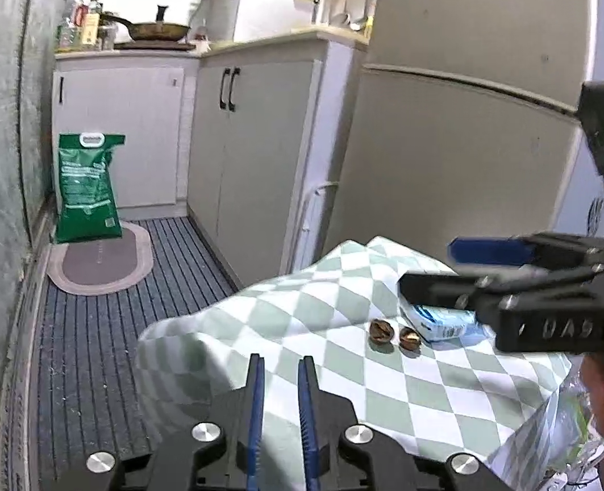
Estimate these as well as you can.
Tell which is farther away: the surface at <325, 180> or the surface at <347, 15>. Answer: The surface at <347, 15>.
Tell which is farther away: the surface at <241, 397> or the surface at <377, 157>. Answer: The surface at <377, 157>.
Tell which is farther away: the surface at <59, 342> or the surface at <368, 155>. Answer: The surface at <59, 342>.
